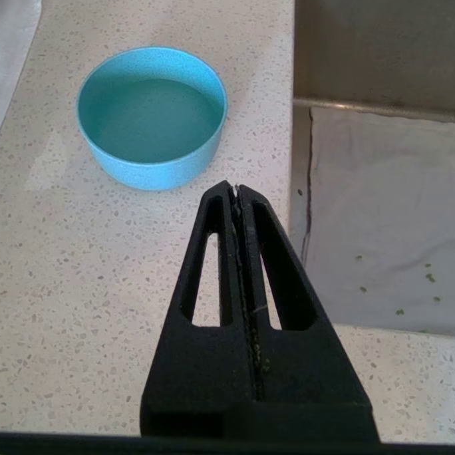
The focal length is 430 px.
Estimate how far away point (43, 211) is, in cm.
34.3
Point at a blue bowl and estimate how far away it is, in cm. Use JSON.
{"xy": [152, 98], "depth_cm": 35.9}
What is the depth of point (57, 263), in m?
0.325
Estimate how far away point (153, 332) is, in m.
0.301
